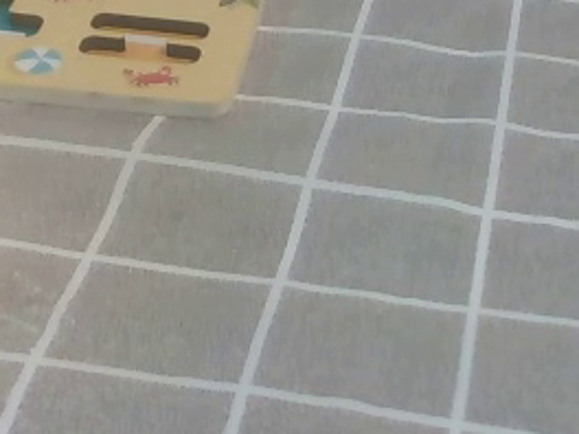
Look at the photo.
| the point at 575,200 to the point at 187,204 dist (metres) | 0.102 |
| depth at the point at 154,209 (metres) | 0.346 |
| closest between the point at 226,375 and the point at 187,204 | point at 226,375 |
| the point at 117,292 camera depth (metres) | 0.321 |
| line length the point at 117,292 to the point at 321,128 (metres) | 0.085 |
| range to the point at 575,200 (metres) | 0.349 |
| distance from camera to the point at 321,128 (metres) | 0.375 |
